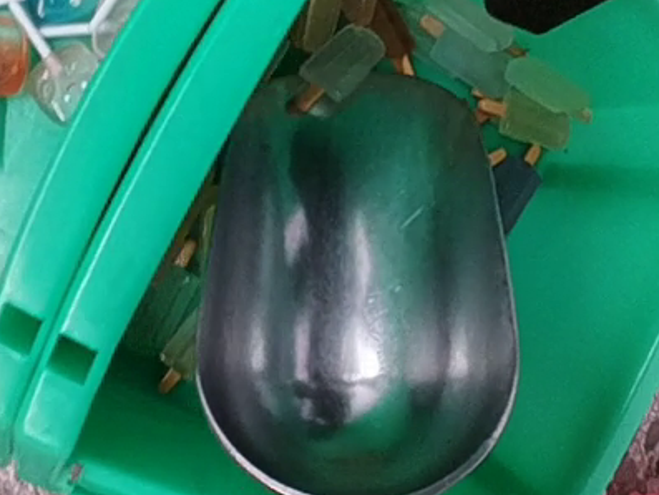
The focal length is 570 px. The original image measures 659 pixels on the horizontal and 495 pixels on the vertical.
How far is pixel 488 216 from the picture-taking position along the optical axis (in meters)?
0.111

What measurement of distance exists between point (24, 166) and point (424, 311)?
0.381ft

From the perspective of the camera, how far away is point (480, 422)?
0.296ft

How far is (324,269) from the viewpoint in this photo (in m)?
0.102

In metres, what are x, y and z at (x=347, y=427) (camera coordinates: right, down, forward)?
(0.003, 0.030, 0.091)

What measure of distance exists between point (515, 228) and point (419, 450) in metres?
0.109

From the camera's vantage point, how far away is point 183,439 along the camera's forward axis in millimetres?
143

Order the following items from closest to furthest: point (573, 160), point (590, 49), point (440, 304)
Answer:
point (440, 304) → point (590, 49) → point (573, 160)

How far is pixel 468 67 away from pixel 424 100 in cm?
4.7

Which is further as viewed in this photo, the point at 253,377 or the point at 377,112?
the point at 377,112

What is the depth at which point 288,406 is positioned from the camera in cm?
9.2

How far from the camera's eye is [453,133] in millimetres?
118

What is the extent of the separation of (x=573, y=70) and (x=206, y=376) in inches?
4.99

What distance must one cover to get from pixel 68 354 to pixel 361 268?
5.2 centimetres

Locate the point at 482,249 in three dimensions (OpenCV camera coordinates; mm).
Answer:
(29, 0, 106)

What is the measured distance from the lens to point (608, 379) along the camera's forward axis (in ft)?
0.392

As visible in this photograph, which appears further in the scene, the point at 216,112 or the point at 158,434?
the point at 158,434

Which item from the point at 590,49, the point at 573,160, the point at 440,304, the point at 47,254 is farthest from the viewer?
the point at 573,160

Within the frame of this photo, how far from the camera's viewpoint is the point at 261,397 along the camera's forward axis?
92 mm

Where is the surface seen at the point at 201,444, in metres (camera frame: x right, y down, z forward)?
(-0.035, 0.053, 0.144)

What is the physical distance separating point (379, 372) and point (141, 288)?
0.042 m

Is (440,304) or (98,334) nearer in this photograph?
(98,334)

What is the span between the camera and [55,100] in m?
0.140
